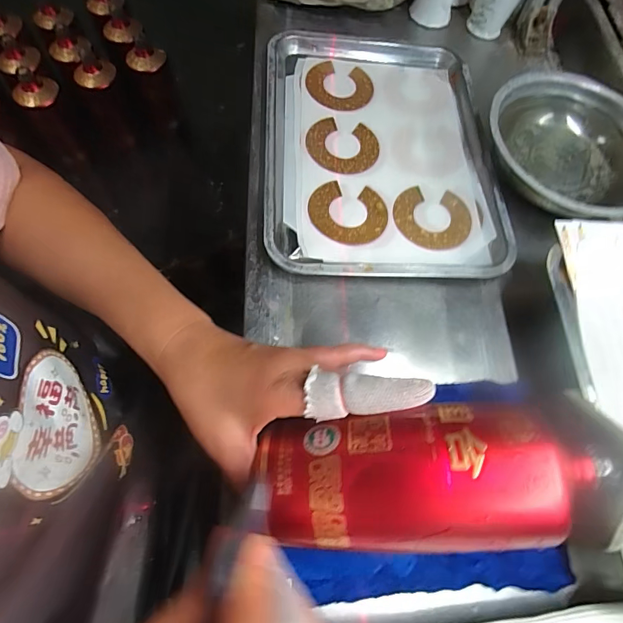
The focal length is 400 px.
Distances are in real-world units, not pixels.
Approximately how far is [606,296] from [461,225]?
0.492 ft

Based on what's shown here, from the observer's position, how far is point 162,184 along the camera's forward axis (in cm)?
87.3

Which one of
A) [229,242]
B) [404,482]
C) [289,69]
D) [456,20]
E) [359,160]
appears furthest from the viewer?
[229,242]

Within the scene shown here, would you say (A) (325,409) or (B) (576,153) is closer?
(A) (325,409)

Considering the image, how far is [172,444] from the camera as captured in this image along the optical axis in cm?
34.9

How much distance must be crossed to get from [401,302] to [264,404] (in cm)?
20.6

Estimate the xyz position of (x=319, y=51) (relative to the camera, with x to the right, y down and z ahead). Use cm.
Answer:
(1.1, -33.6, 51.2)

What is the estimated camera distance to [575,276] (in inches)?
14.01

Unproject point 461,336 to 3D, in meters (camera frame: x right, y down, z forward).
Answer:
(0.146, 0.024, 0.385)

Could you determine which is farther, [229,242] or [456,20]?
[229,242]

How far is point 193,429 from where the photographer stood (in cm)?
25.0

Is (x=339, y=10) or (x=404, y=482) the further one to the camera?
(x=339, y=10)

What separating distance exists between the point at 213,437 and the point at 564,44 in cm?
75.4

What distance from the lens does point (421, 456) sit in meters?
0.219

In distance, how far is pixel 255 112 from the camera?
1.614 feet

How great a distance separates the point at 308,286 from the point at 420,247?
0.414ft

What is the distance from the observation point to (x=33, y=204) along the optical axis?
0.300 meters

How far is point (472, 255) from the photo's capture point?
0.403 metres

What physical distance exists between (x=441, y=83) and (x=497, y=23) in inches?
6.05

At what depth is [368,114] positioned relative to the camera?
19.14 inches

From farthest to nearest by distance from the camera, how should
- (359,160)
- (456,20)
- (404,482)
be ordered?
(456,20) → (359,160) → (404,482)

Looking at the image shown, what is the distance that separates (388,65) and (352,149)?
0.162 m

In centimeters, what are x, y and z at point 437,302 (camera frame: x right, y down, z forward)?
(12.7, -0.9, 39.6)
